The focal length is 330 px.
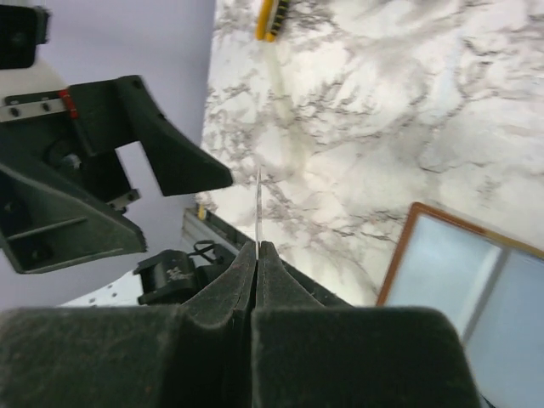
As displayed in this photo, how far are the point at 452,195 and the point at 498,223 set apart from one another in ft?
0.125

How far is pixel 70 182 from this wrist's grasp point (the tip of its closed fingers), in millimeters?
112

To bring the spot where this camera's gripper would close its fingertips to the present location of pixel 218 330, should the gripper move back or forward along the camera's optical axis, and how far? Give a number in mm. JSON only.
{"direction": "back", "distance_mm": 108}

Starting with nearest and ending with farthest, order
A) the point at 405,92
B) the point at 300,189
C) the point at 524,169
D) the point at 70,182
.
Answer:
the point at 70,182 → the point at 524,169 → the point at 405,92 → the point at 300,189

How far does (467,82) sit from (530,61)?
0.130 feet

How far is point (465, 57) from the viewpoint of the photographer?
246 mm

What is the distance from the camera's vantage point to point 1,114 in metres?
0.193

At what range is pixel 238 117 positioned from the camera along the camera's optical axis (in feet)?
1.821

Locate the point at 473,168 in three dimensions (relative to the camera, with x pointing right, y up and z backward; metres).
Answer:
(0.145, 0.027, -0.240)

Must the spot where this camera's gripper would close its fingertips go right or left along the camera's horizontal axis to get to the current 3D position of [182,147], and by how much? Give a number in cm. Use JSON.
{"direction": "left", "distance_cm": 6.3}

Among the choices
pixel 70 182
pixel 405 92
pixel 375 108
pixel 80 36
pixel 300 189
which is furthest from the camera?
pixel 80 36

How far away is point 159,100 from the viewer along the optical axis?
680 mm

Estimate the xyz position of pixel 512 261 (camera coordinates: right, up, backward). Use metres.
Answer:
(0.158, -0.037, -0.218)

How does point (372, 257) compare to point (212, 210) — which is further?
point (212, 210)

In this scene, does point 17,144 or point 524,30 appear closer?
point 17,144

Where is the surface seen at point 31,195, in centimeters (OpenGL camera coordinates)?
(-13.2, 0.5, -17.9)

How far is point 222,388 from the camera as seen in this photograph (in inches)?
2.26

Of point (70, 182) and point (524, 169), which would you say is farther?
point (524, 169)

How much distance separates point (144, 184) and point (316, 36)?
1.591ft

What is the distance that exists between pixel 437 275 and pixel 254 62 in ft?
1.340

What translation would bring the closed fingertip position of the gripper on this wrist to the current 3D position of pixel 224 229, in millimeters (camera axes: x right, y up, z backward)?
(-83, -23, -450)

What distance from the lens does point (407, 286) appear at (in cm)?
26.1

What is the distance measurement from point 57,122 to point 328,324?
0.257 m

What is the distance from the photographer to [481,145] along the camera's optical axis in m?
0.236

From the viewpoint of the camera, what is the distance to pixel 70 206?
0.174 meters

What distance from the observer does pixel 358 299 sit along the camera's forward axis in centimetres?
33.2

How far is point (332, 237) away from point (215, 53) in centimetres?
46.4
